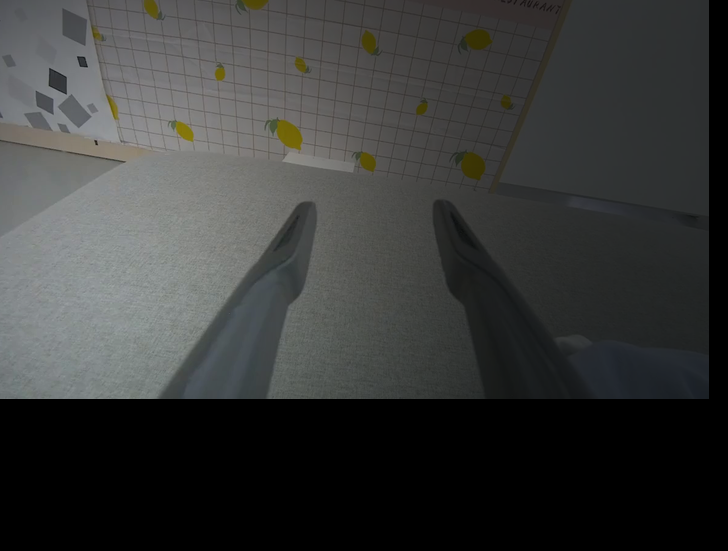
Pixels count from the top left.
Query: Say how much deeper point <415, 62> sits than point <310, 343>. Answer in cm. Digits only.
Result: 59.0
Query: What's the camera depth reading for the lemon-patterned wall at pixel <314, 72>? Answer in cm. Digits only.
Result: 84.6
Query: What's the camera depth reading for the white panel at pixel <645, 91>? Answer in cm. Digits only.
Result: 93.4
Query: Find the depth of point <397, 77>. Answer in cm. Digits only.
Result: 83.2
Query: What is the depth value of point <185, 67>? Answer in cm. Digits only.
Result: 86.9
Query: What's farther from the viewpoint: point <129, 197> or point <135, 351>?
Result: point <129, 197>
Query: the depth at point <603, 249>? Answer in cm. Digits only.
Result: 35.5
